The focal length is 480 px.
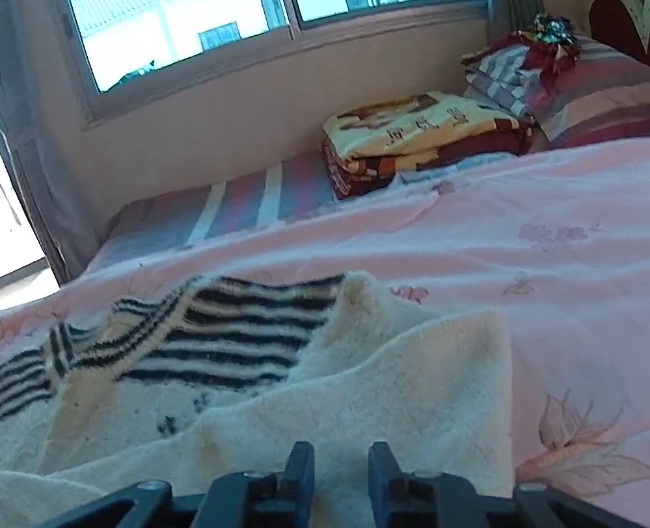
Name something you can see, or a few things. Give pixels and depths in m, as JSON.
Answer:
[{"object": "sweater", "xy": [387, 379], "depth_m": 0.207}]

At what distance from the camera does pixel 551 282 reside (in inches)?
10.05

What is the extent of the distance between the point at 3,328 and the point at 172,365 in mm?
264

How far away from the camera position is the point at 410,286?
0.283 meters

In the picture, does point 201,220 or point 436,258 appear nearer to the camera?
point 436,258

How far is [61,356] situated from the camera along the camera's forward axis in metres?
0.315

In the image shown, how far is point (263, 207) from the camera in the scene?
1.428m

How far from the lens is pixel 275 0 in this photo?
1721mm

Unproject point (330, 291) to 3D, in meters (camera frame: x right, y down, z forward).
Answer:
(0.003, 0.016, 0.285)

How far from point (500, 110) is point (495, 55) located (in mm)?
289

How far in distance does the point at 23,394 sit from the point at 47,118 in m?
1.842

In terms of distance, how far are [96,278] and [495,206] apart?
345 mm

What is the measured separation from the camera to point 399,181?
103.9cm

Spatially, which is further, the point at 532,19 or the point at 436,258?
the point at 532,19

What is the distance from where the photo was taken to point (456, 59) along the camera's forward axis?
5.800 ft

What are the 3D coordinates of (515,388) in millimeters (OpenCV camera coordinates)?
(84, 53, 197)

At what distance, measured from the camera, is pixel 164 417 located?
0.783 ft

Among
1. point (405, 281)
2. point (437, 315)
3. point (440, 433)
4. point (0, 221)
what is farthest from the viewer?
point (0, 221)
